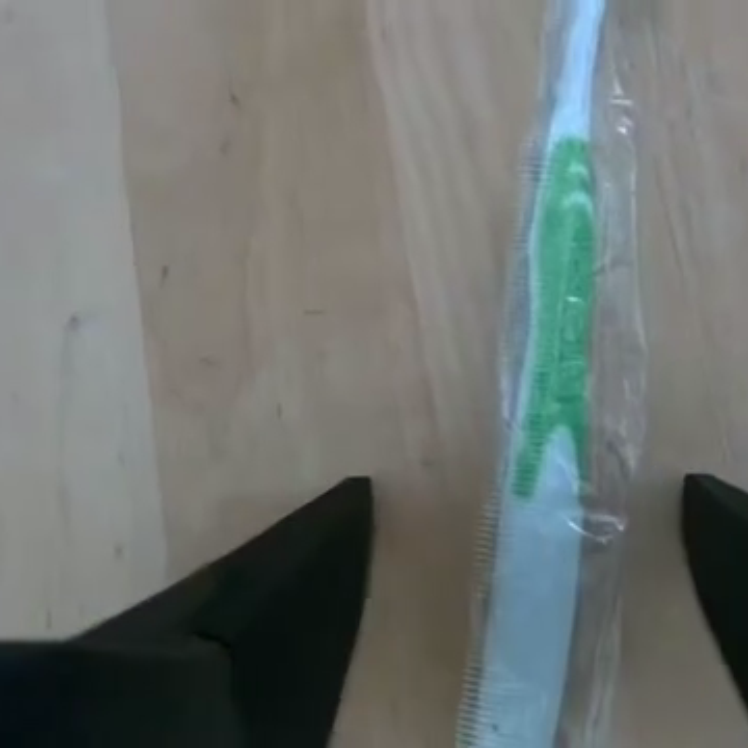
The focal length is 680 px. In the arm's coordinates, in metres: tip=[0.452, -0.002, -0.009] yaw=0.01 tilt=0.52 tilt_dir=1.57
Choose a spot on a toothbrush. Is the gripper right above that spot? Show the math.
Toothbrush: at (518, 695)
Spot straight below the gripper: (522, 498)
Error right in the image ≈ -0.001 m
Error up in the image ≈ -0.029 m
Image right, in the arm's axes = (cos(yaw), sin(yaw)) = (cos(0.01), sin(0.01)) = (1.000, 0.010)
Image up, in the arm's axes = (-sin(yaw), cos(yaw)) = (-0.010, 1.000)
Move = error right · image right + error up · image up = -0.001 · (1.000, 0.010) + (-0.029) · (-0.010, 1.000) = (-0.001, -0.029) m
Goal = tip + move = (0.452, -0.002) + (-0.001, -0.029) = (0.451, -0.031) m
Distance to move = √((-0.001)² + (-0.029)²) = 0.029 m
Lined up (within 0.02 m)? 0.029 ≥ 0.02, so no
